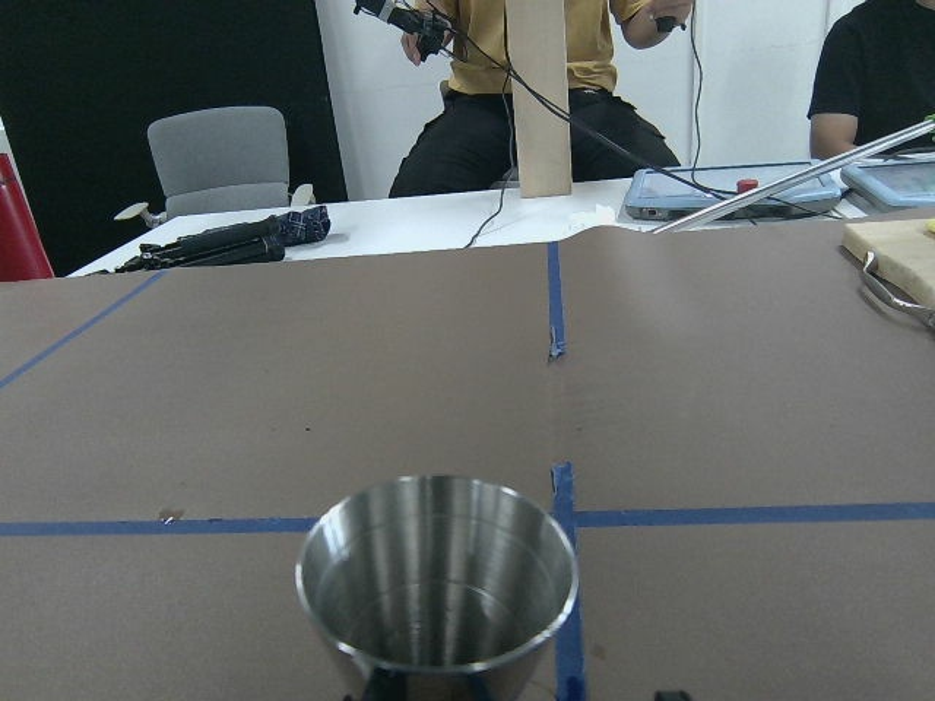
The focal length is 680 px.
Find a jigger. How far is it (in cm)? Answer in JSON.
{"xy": [436, 583], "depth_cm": 21.4}
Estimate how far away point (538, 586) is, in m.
0.197
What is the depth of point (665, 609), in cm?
24.9
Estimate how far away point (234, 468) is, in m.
0.366
